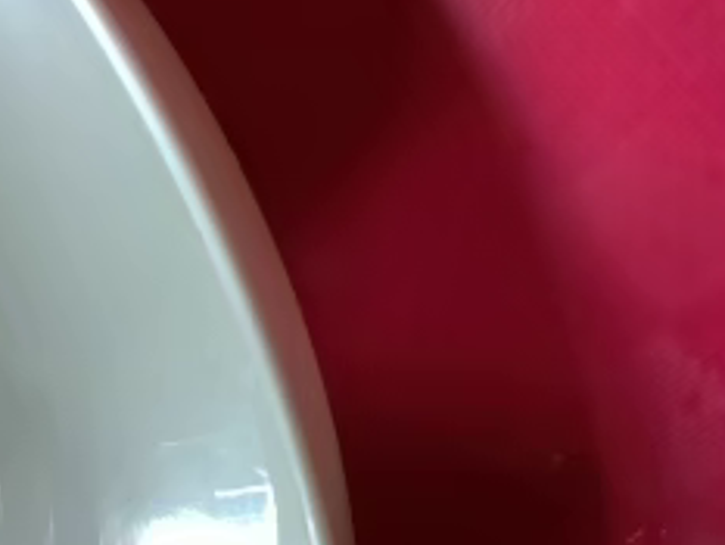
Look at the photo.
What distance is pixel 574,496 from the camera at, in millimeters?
It's roughly 89 mm from the lens.

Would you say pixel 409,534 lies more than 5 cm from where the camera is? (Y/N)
Y.

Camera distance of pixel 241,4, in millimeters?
Roughly 89 mm from the viewpoint.

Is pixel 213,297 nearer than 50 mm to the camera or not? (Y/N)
N.

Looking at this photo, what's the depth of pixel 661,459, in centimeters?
It's roughly 8.5 cm from the lens.

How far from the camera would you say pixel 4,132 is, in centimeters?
Close to 10.3 cm.

